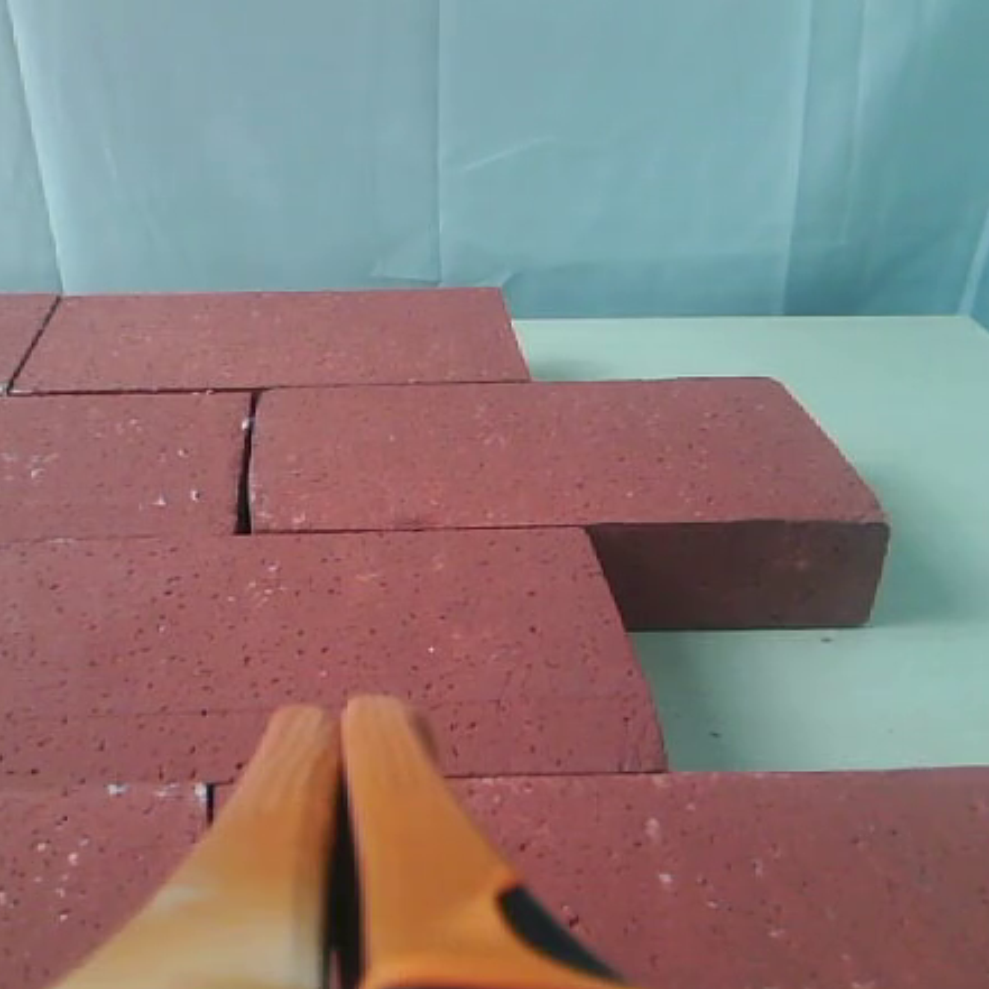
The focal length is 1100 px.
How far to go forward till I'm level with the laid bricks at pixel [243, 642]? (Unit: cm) 21.0 centimetres
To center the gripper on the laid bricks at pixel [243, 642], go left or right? left
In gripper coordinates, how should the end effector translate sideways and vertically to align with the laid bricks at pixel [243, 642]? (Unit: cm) 3.2 centimetres to the left, 9.5 centimetres down
